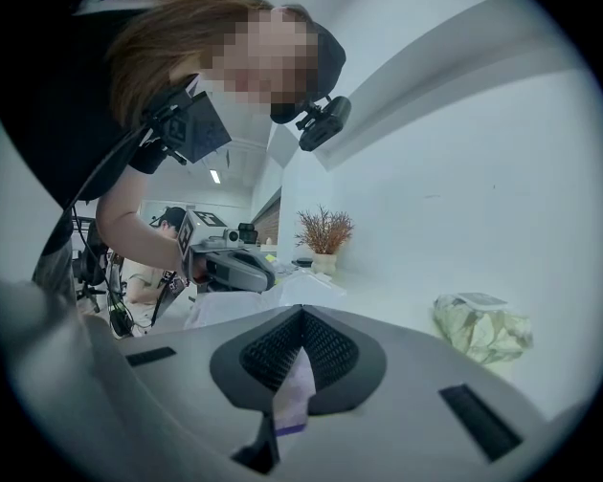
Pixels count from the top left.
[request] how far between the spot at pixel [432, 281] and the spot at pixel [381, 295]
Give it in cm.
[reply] It's about 15.3 cm.
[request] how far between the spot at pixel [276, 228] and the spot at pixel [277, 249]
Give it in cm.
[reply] It's about 108.4 cm.
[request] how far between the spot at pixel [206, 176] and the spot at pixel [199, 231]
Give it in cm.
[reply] It's about 592.8 cm.
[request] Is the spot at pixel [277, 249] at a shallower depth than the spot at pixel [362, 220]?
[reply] nope
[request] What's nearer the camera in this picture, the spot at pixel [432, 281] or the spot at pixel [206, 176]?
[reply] Going with the spot at pixel [432, 281].
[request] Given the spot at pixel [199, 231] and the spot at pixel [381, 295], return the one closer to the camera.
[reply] The spot at pixel [199, 231] sits closer.
